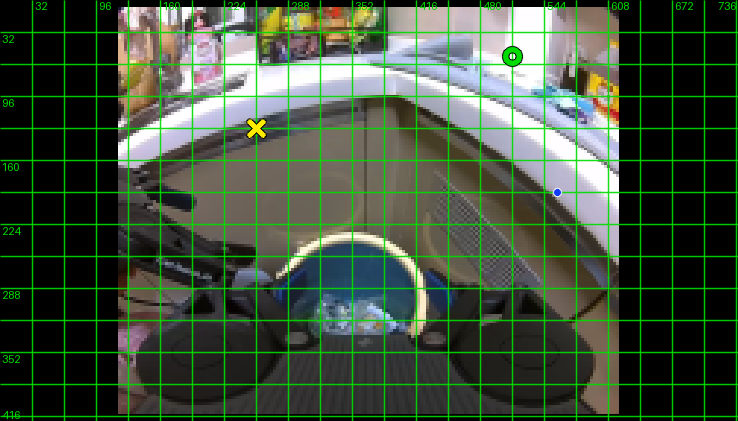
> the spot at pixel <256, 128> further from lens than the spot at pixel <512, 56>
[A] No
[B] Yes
[A]
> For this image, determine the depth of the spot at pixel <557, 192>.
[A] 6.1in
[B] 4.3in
[A]
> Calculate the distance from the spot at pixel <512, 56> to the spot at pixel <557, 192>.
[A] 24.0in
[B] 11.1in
[A]
